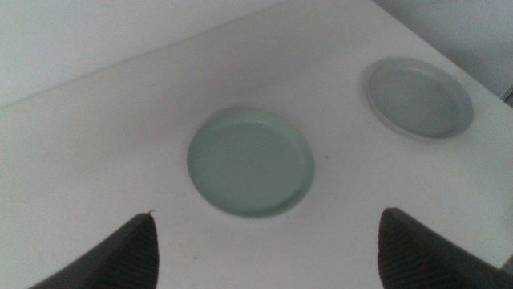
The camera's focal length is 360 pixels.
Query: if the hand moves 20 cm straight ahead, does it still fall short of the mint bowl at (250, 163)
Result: yes
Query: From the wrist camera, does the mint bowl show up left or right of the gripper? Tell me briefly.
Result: I'd say left.
